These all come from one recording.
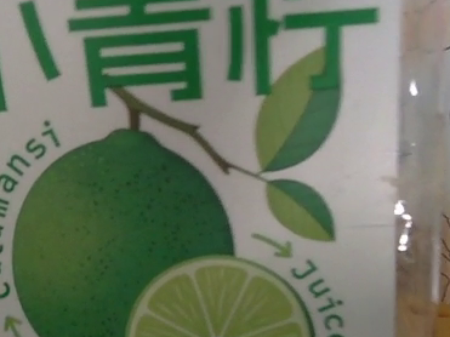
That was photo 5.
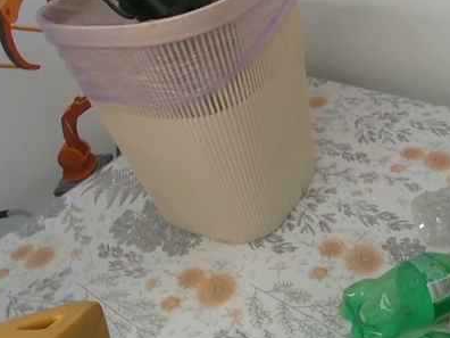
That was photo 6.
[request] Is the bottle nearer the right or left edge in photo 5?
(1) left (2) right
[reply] 1
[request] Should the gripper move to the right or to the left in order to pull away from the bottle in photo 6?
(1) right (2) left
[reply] 2
